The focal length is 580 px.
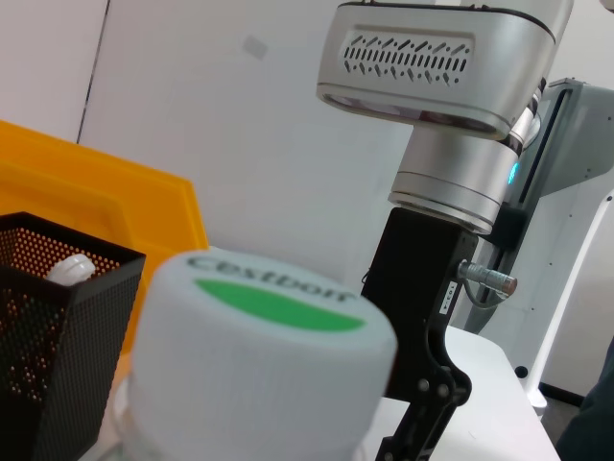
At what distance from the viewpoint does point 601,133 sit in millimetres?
1878

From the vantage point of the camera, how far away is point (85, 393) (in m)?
0.286

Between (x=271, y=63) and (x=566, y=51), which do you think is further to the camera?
(x=566, y=51)

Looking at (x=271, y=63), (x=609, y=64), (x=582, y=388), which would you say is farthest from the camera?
(x=582, y=388)

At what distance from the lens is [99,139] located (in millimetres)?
810

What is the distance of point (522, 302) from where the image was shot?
6.485 ft

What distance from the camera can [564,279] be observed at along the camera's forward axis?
1.952 m

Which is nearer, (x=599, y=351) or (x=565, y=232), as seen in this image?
(x=565, y=232)

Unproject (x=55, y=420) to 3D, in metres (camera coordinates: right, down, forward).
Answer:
(-0.108, 0.083, 0.260)

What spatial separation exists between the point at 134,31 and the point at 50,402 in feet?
2.082

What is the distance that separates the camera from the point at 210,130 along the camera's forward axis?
794 millimetres

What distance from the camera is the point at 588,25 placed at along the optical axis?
2.486m

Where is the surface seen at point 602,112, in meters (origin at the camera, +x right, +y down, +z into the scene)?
(0.954, -0.381, 1.872)

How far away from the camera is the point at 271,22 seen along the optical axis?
0.758 m

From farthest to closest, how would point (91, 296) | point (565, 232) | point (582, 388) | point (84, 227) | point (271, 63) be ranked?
point (582, 388) → point (565, 232) → point (271, 63) → point (84, 227) → point (91, 296)

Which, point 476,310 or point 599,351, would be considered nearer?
point 476,310

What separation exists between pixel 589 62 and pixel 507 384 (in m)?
2.354

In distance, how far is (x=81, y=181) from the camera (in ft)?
1.589

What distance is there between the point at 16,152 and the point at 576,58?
2.562 metres

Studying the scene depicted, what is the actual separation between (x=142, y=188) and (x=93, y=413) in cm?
21.9

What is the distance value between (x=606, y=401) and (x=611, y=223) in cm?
172.8

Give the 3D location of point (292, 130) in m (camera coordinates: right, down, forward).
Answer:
(-0.012, -0.138, 0.784)

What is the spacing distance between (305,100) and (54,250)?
1.700ft
